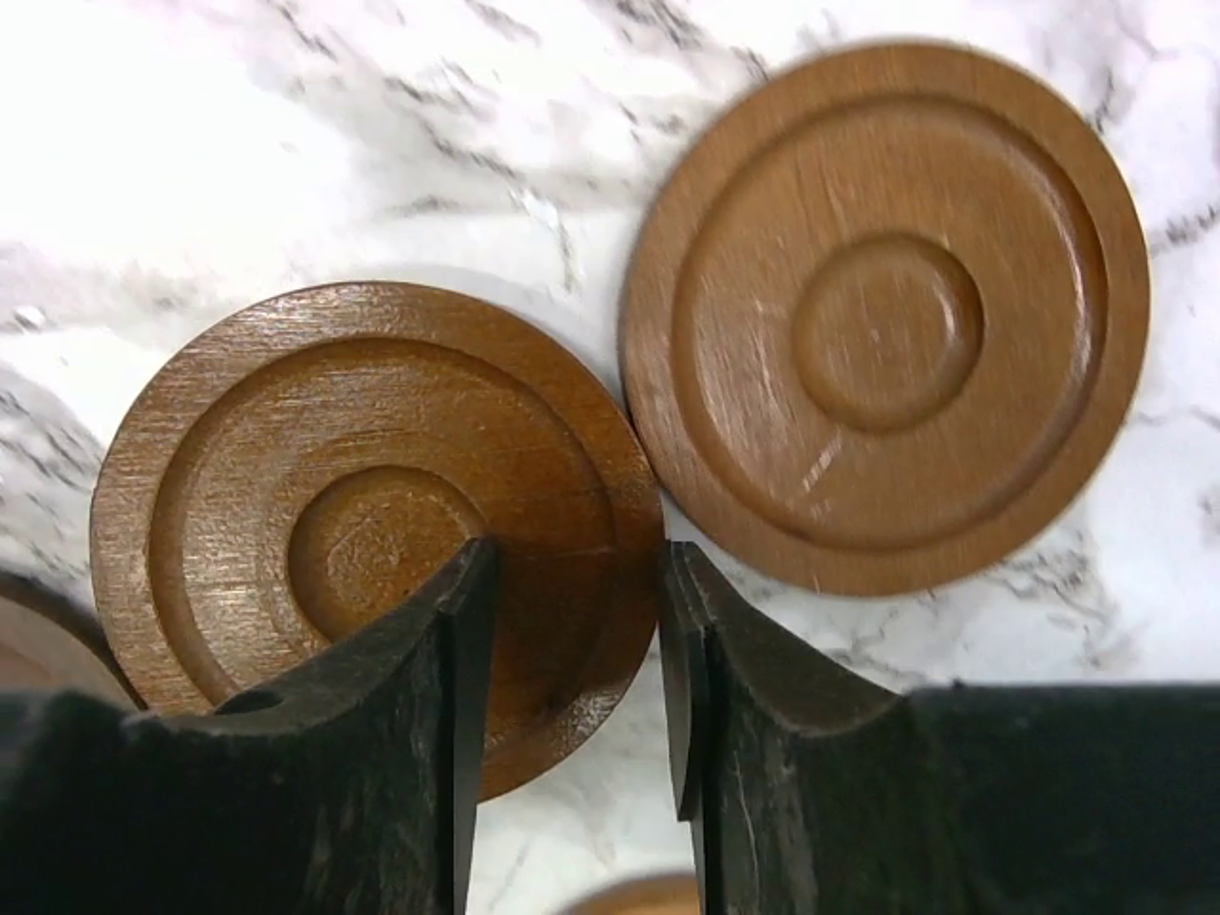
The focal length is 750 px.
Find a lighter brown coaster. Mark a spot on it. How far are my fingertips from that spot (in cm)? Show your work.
Where the fingertips would meet: pixel (579, 553), depth ≈ 14.9 cm
Lighter brown coaster: pixel (887, 315), depth ≈ 15.2 cm
Ahead = object depth − fingertip depth = 15.2 − 14.9 = 0.3 cm
Right of the fingertips ≈ 6.3 cm
Down from the fingertips ≈ -4.8 cm
Distance = √(ahead² + right² + down²) = √(0.3² + 6.3² + (-4.8)²) = 7.9 cm
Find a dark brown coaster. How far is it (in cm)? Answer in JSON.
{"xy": [363, 506], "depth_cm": 14.5}
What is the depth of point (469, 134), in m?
0.143
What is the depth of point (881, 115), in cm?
14.3
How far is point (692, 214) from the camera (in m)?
0.142
